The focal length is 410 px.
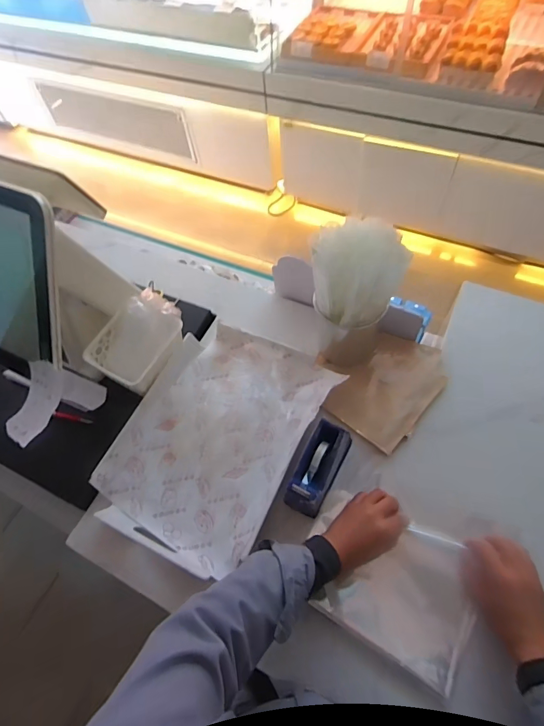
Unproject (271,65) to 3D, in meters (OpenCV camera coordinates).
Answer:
(-0.003, -1.223, 1.681)

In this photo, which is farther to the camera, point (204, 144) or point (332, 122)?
point (204, 144)

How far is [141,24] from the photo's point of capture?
1.941 meters

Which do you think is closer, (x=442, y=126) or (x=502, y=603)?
(x=502, y=603)

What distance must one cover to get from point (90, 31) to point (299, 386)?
2316mm

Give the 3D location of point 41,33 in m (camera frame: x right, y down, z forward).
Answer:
(-1.179, -1.684, 2.089)

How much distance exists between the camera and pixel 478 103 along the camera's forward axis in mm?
1523

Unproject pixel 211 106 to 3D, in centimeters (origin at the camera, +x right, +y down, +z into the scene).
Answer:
(-30.6, -129.5, 206.5)

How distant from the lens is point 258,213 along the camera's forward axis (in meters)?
2.347

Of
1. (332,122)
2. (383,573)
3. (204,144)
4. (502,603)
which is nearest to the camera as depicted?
(502,603)

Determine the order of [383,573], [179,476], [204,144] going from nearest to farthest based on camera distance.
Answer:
1. [383,573]
2. [179,476]
3. [204,144]

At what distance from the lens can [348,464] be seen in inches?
25.83

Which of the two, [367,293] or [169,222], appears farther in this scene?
[169,222]

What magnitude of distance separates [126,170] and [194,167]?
37.0 cm

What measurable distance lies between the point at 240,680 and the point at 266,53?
207.1 centimetres

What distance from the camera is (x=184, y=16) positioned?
69.83 inches

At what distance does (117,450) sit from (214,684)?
40.9cm

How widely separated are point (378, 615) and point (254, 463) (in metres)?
0.269

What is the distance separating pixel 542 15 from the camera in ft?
5.472

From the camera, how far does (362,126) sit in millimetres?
1783

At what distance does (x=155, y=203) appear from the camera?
91.30 inches

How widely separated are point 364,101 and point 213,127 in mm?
829

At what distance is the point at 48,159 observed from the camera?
2.211m
